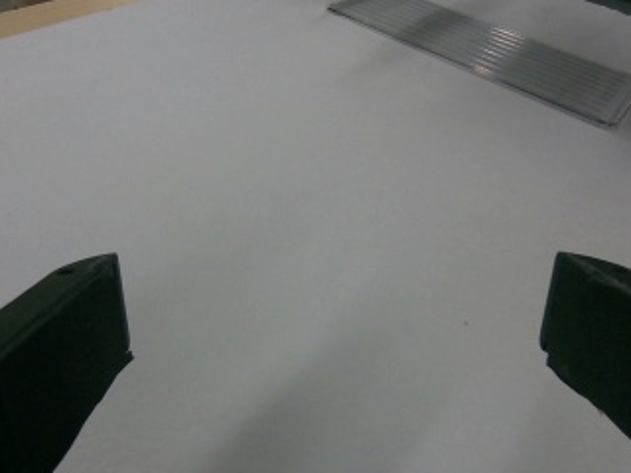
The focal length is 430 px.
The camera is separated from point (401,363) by 16.7 centimeters.
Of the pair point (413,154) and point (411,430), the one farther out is point (413,154).
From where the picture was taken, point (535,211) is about 23.6 centimeters away.
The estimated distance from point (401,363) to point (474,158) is 15.0 centimeters.
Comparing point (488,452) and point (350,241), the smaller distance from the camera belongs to point (488,452).
